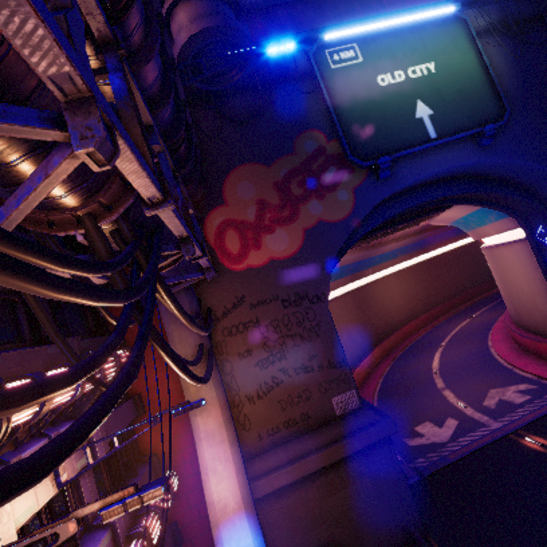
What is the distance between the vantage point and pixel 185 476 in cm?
1755

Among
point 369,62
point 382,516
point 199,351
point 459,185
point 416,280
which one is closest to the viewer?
point 199,351

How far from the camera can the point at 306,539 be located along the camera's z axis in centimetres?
1523

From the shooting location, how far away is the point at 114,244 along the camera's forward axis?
23.8ft

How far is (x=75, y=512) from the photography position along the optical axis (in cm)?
539

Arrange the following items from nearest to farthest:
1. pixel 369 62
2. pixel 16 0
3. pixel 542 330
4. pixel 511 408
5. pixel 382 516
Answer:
pixel 16 0 → pixel 382 516 → pixel 369 62 → pixel 511 408 → pixel 542 330

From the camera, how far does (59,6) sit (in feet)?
9.34

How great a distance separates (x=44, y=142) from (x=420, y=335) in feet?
165

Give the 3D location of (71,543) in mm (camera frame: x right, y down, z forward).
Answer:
(-4471, 6006, 11217)

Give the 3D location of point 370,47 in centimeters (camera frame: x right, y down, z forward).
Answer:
(411, -957, 1675)

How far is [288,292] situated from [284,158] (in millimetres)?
5297

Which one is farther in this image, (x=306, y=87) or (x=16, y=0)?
(x=306, y=87)

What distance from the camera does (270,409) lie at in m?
15.9

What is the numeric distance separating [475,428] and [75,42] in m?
24.1

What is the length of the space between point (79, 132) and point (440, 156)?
17242 mm

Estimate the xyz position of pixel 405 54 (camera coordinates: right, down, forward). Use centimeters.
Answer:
(566, -940, 1684)

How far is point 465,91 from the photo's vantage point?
16871 millimetres

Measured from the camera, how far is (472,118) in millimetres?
16777

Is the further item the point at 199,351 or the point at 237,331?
the point at 237,331

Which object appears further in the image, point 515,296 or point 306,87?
point 515,296

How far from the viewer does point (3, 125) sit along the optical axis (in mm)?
2422

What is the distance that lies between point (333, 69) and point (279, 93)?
7.95ft

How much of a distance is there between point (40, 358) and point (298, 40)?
55.7 ft
